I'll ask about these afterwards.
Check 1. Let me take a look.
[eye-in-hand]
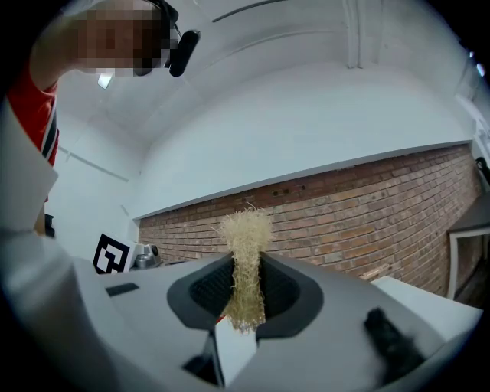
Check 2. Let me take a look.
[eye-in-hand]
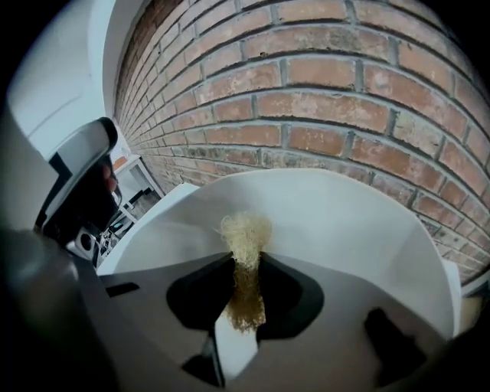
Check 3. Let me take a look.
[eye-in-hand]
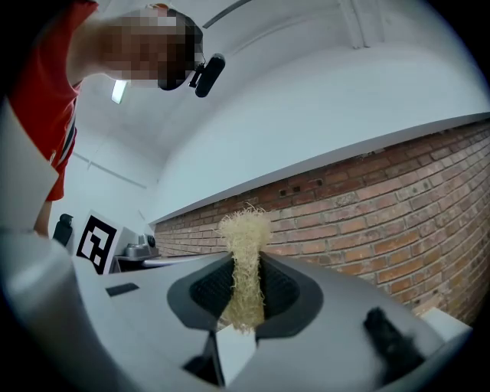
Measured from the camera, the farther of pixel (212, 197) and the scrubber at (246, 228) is pixel (212, 197).
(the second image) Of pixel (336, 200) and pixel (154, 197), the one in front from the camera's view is pixel (336, 200).
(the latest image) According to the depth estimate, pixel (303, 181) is 57.5 cm from the camera.
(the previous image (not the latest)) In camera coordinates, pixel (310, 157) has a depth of 21.0 cm.
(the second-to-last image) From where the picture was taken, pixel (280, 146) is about 23.0 cm away.
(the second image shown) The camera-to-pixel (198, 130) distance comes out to 33.1 cm.
